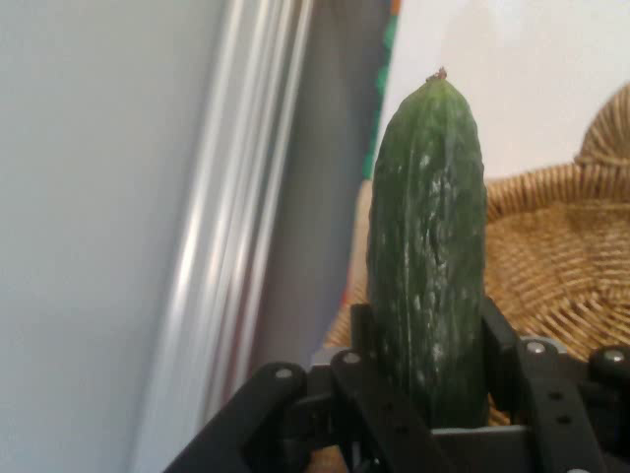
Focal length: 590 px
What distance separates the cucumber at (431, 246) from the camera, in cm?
14.6 centimeters from the camera.
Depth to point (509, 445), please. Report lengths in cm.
Roughly 10.9 centimeters from the viewpoint.
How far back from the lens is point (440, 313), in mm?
Maybe 146 millimeters.
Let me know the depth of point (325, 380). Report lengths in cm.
I'd say 14.1 centimeters.
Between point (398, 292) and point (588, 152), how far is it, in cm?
Roughly 13.8 centimeters in a straight line.
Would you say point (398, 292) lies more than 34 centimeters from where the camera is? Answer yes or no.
No.
